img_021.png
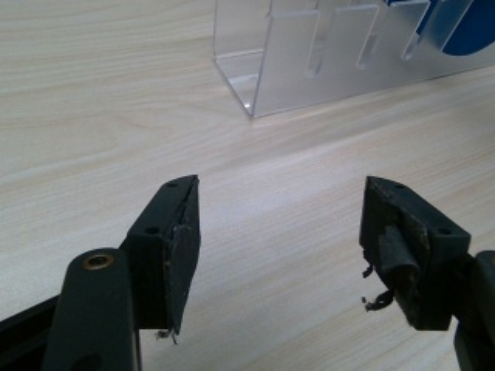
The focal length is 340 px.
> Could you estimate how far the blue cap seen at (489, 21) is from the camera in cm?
about 20.2 centimetres
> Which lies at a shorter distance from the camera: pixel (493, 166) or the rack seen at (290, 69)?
the rack seen at (290, 69)
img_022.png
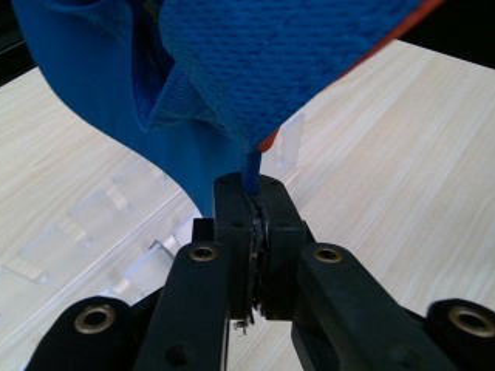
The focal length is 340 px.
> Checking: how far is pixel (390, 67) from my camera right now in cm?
about 41.1 centimetres
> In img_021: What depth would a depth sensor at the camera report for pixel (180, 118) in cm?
about 20.3 centimetres
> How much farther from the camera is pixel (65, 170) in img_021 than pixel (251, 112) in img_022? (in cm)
9.3 centimetres
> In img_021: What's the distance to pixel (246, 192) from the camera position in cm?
about 17.9 centimetres
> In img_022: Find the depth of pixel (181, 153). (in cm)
about 17.9 centimetres
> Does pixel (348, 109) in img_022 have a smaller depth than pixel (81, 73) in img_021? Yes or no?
no
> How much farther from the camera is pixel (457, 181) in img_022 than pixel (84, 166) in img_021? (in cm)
13.6 centimetres
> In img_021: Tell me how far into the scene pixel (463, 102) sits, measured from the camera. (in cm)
about 25.4 centimetres
